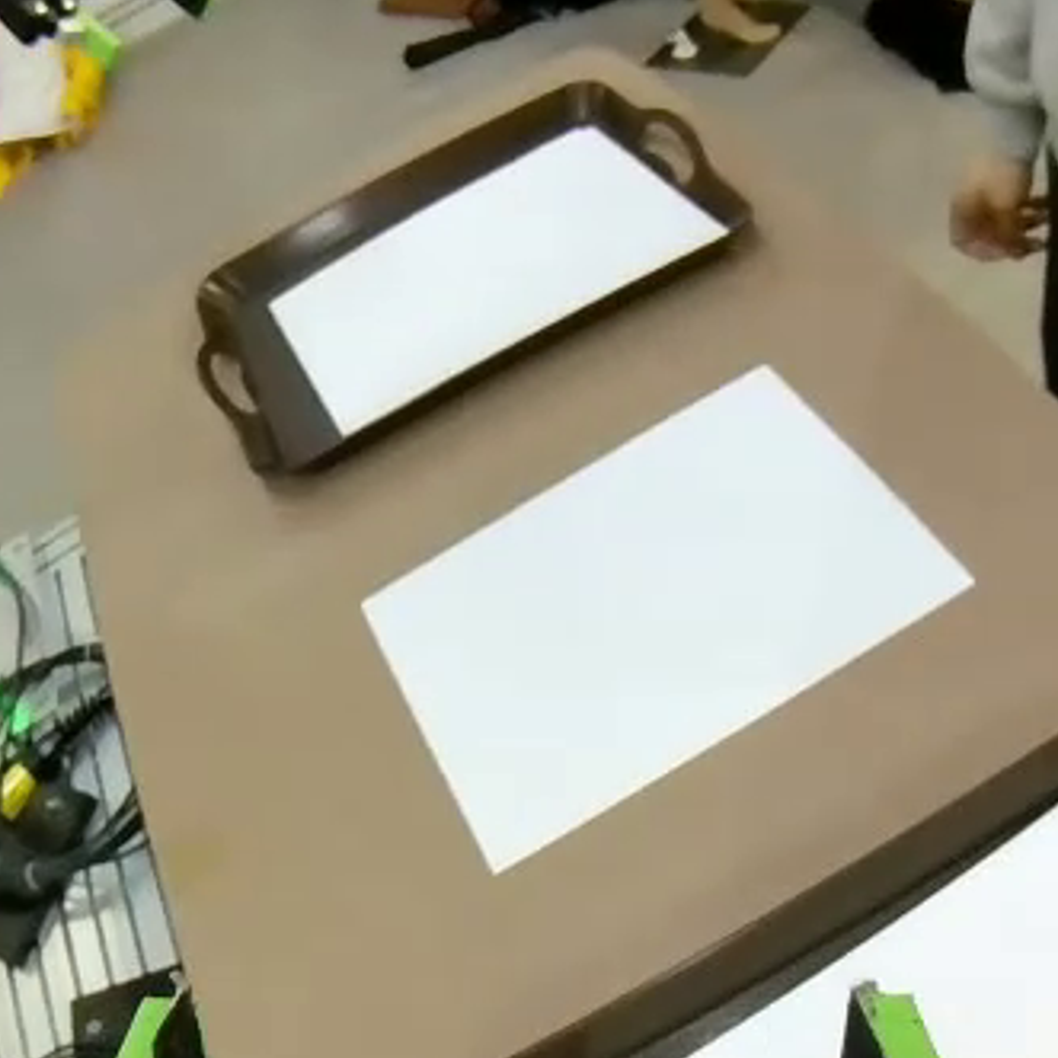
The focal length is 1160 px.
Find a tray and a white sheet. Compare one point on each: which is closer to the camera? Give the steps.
Tray: at (254, 375), depth ≈ 85.6 cm
White sheet: at (730, 557), depth ≈ 63.8 cm
Depths: 63.8 < 85.6
Closer to the camera: white sheet
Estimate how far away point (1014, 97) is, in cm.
74.0
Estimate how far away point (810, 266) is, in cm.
73.6
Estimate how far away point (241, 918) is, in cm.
62.2
